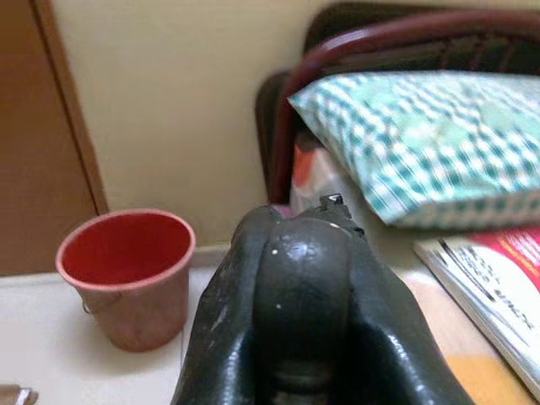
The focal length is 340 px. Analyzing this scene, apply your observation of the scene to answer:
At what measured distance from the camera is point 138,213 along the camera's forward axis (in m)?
0.920

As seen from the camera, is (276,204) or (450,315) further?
(276,204)

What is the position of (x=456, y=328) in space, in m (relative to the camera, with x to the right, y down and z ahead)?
(0.197, 0.138, 0.363)

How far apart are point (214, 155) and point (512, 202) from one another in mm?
675

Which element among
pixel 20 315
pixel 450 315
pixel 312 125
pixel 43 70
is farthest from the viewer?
pixel 20 315

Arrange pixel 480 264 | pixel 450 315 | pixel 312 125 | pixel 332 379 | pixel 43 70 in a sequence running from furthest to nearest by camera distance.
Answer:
1. pixel 43 70
2. pixel 312 125
3. pixel 480 264
4. pixel 450 315
5. pixel 332 379

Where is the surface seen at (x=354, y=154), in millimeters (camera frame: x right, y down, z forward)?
(123, -64, 499)

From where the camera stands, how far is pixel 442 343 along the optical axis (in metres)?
0.353

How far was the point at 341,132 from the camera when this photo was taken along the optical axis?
0.545 m

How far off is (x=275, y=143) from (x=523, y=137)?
0.483 m

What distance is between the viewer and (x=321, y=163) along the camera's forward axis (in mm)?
633

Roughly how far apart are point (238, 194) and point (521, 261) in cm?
70.7

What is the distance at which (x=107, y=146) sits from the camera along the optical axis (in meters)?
0.871

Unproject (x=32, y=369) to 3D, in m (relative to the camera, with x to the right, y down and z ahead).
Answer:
(-0.586, 0.422, 0.845)

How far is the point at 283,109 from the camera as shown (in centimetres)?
75.3

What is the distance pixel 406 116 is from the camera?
496 millimetres

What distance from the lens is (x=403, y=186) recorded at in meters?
0.411

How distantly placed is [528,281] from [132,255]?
89.3 cm

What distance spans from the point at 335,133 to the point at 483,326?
1.113 ft

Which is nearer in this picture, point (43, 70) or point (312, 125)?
point (312, 125)

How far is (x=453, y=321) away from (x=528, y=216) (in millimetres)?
214

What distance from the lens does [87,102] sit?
0.811 metres
